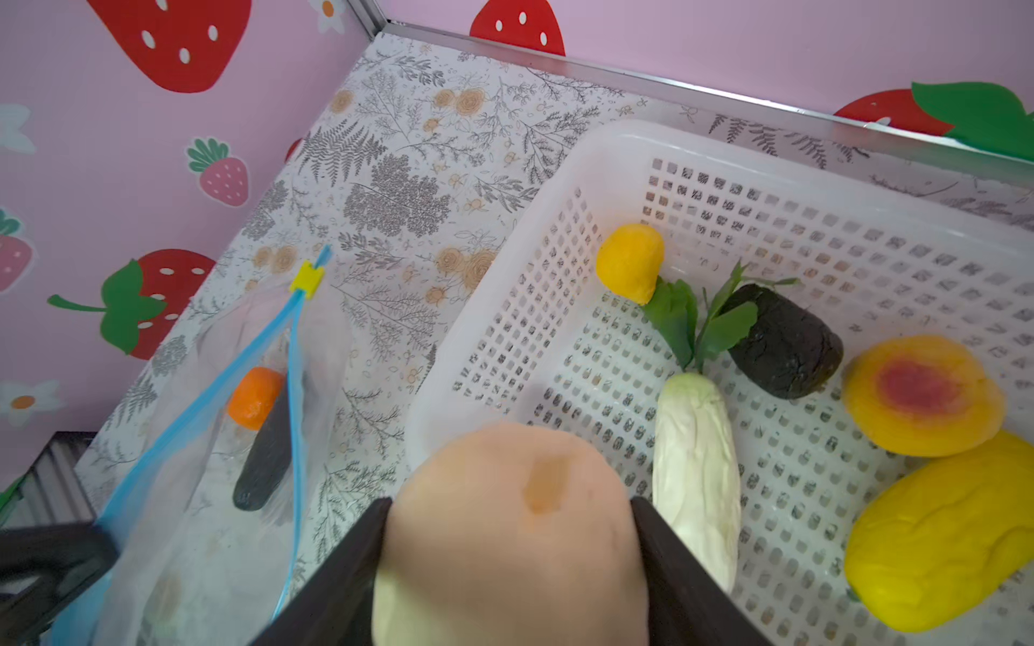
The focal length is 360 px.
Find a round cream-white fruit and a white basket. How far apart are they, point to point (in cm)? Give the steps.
Round cream-white fruit: at (511, 561), depth: about 6.7 cm
White basket: at (551, 353), depth: about 31.8 cm
Offset across the image: about 3.6 cm
Depth offset = 31.8 - 6.7 = 25.1 cm
Straight-line distance = sqrt(offset across the image^2 + depth offset^2) = sqrt(3.6^2 + 25.1^2) = 25.4 cm
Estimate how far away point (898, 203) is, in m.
0.188
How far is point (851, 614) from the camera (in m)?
0.223
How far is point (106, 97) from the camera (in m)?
0.411
